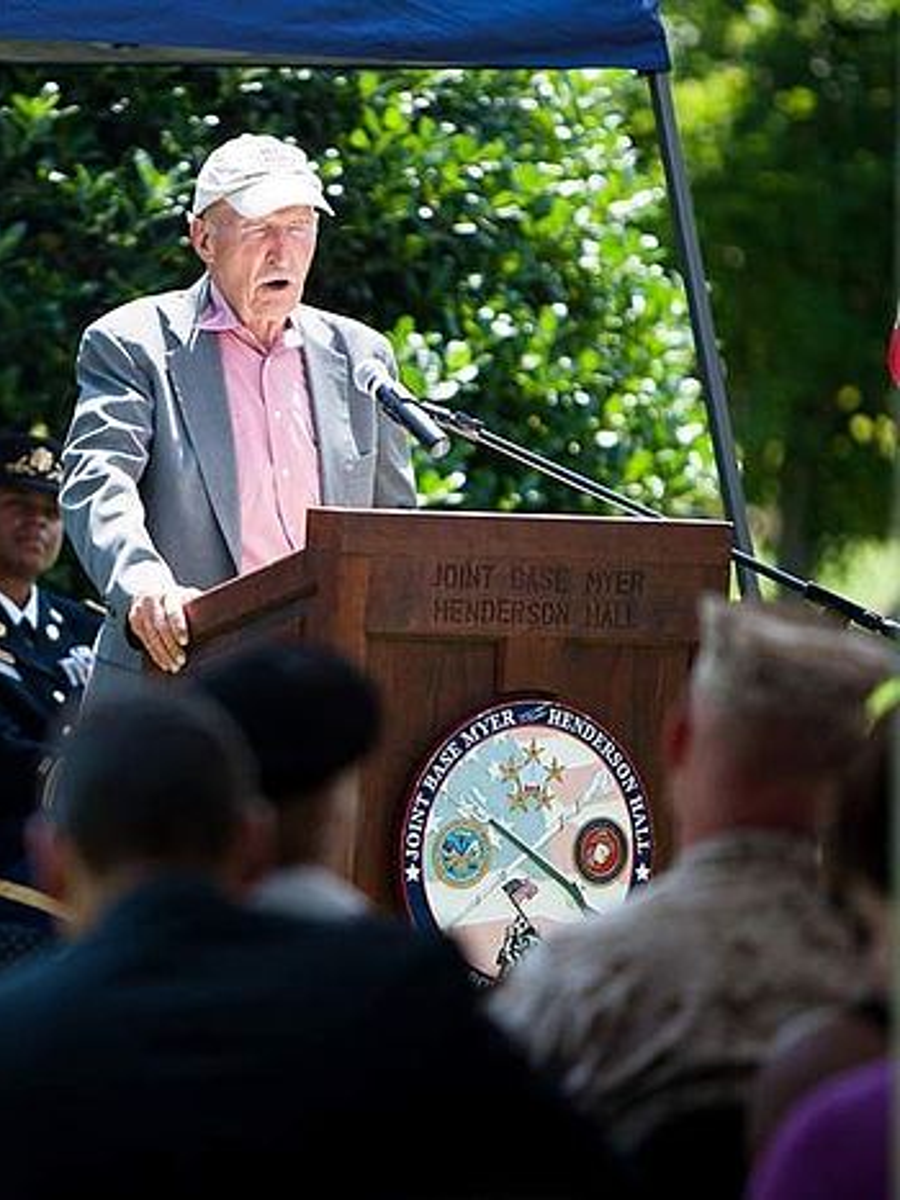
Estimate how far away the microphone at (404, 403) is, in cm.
1246.9
